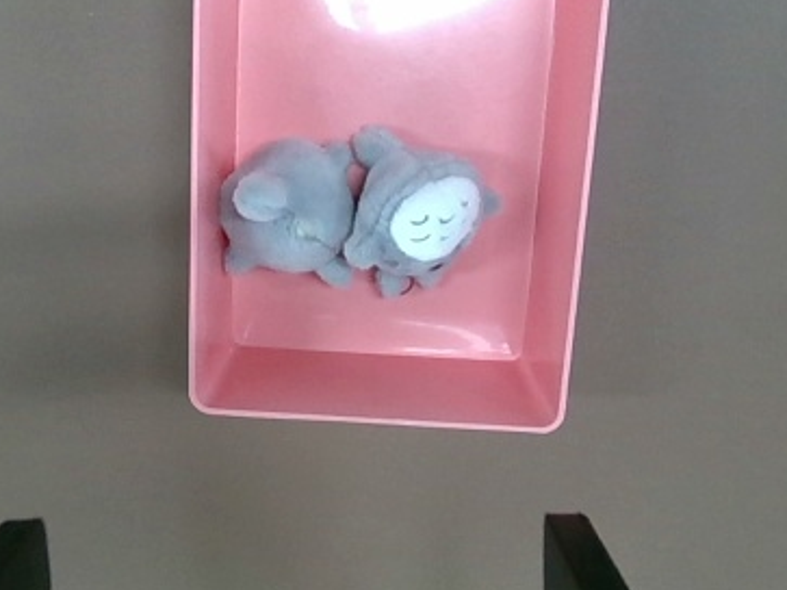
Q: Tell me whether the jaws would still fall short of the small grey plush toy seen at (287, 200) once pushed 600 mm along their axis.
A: No.
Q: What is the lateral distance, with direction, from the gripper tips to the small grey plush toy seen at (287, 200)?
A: Left 27 mm.
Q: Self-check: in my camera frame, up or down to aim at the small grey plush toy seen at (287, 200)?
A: Up.
